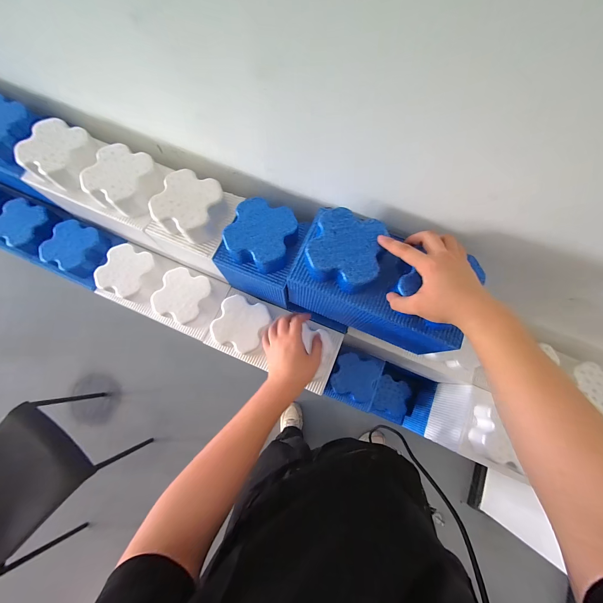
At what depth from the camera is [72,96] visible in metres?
0.49

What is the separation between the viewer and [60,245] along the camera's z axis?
0.61 meters

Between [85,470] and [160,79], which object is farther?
[85,470]

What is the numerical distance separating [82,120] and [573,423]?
0.93 m

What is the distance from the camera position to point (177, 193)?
0.48 meters

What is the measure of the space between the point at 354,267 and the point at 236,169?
323mm

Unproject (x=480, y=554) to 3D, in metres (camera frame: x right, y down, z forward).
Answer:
(0.825, 1.161, 1.193)

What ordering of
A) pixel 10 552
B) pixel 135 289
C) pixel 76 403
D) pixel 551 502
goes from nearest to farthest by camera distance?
1. pixel 551 502
2. pixel 135 289
3. pixel 10 552
4. pixel 76 403

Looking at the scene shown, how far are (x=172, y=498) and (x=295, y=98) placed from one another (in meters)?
0.64

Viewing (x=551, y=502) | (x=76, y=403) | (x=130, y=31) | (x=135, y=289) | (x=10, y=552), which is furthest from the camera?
(x=76, y=403)

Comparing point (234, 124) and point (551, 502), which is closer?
point (551, 502)

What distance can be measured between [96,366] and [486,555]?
2.18 meters

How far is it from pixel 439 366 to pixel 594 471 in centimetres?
34.8

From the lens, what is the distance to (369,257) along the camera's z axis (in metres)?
0.40

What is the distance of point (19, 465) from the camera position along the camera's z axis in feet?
3.19

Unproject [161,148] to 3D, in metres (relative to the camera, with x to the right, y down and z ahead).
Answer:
(-0.296, -0.322, 0.547)

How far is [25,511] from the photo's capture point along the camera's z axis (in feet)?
3.09

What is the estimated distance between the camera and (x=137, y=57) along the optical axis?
42.1cm

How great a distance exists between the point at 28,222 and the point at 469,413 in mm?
1124

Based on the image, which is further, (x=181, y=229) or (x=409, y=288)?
(x=181, y=229)

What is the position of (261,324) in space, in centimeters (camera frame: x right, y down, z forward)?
(-8.9, 5.2, 57.7)

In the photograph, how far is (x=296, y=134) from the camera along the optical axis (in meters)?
0.50

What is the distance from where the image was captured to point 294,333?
0.46 m
